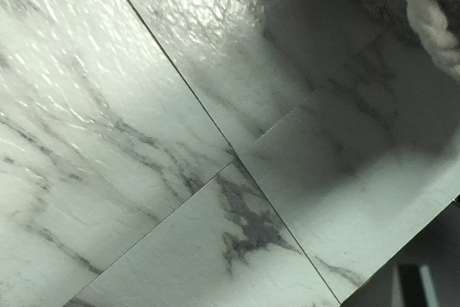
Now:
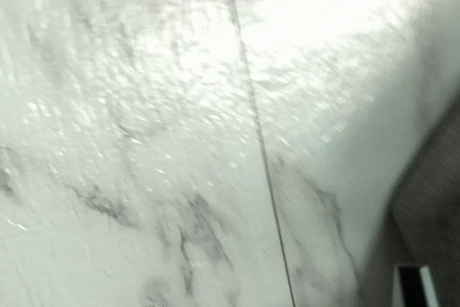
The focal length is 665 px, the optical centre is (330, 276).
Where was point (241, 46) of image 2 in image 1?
out of view
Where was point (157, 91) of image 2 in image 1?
out of view
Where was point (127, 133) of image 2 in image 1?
out of view
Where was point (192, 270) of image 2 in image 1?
out of view
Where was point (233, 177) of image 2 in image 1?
out of view
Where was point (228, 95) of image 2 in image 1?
out of view
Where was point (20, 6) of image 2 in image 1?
out of view
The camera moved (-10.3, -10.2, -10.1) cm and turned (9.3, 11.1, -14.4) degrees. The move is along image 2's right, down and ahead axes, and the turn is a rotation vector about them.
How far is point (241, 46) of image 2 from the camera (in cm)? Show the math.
Match in image 1: out of view, so can't triangulate
Depth by eye ≈ 33.9 cm
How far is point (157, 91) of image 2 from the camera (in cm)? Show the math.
Match in image 1: out of view, so can't triangulate
Depth by eye ≈ 32.4 cm
